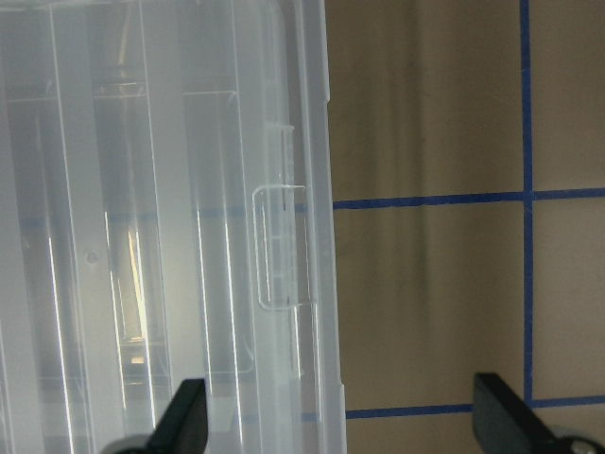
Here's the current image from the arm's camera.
Tell me how far into the scene the point at (350, 429) sits, measured from the camera. [mm]
Answer: 504 millimeters
Let me check the distance from the point at (350, 429) to the point at (348, 77). [mm]
Answer: 394 millimeters
What depth would a depth sensor at the camera report for the point at (491, 397)? [mm]
Answer: 130 millimeters
How far off is the point at (576, 210) from whoever took this picture? [mm]
Answer: 484 millimeters
Say whether the point at (457, 410) is located less than 200 millimeters from the camera that shot this. Answer yes or no.
Answer: No
